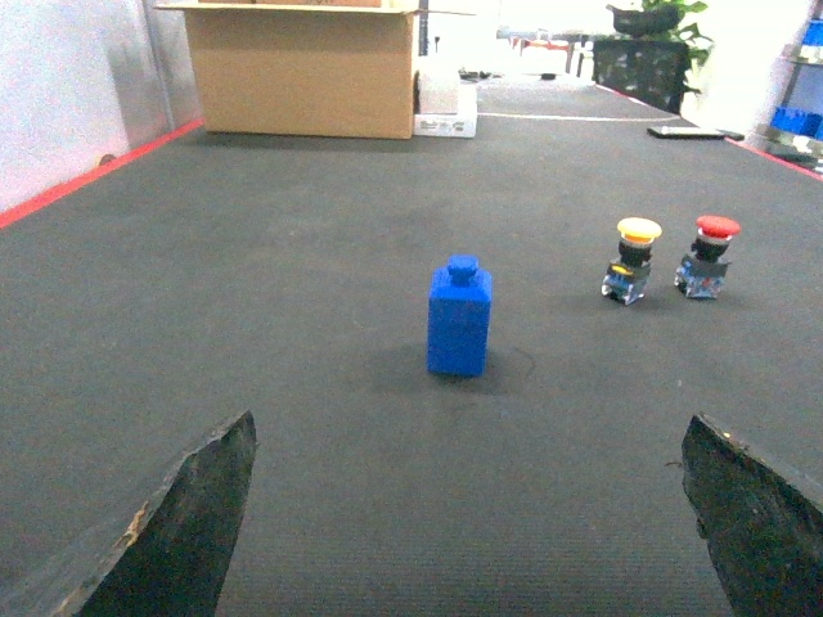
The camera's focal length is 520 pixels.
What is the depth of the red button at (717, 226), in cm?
47.0
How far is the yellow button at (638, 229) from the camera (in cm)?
44.9
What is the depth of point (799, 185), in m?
0.925
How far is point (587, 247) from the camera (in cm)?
64.2
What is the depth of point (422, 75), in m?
1.130
